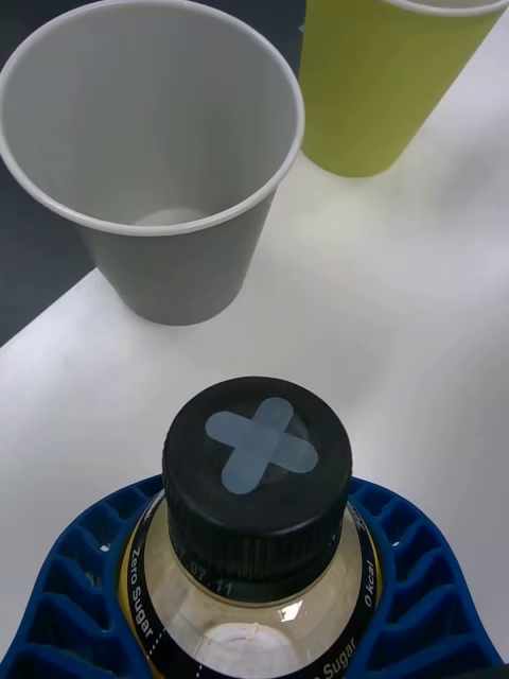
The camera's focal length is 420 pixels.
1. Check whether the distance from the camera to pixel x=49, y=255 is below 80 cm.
Yes
